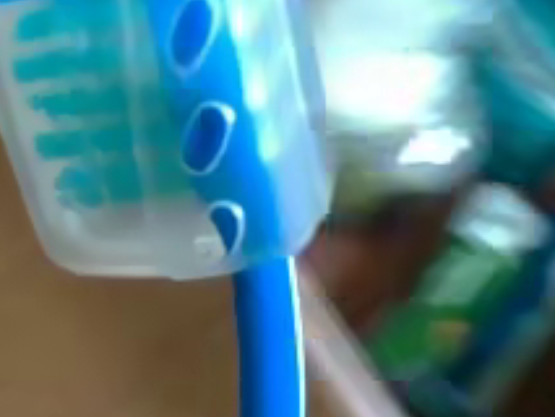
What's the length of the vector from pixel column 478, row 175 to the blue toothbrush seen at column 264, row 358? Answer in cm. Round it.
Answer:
I'd say 28 centimetres.
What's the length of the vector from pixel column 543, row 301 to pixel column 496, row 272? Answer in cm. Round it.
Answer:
I'd say 2 centimetres.
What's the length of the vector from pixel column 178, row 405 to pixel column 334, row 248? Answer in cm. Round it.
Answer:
I'd say 9 centimetres.
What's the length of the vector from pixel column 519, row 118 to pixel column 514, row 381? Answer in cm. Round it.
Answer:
I'd say 11 centimetres.
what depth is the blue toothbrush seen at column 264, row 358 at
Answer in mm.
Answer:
Its depth is about 79 millimetres.
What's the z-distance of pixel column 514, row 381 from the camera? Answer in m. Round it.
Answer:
The depth is 0.34 metres.
